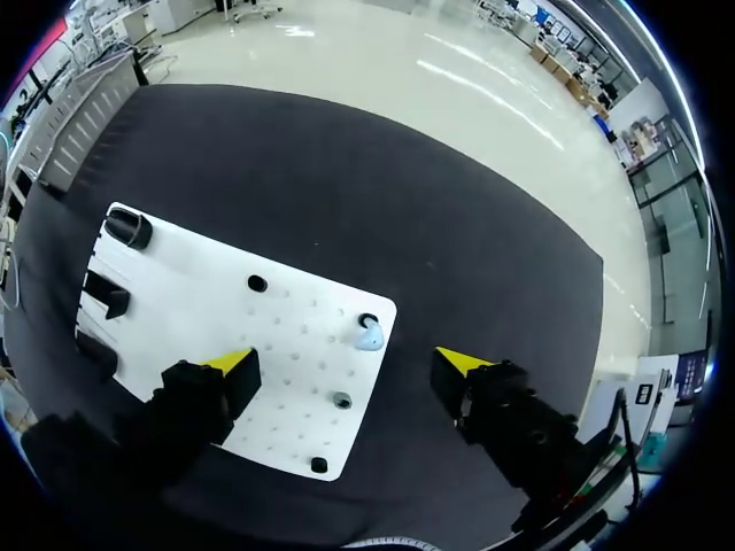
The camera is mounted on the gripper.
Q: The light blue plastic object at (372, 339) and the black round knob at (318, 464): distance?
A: Roughly 4.4 inches
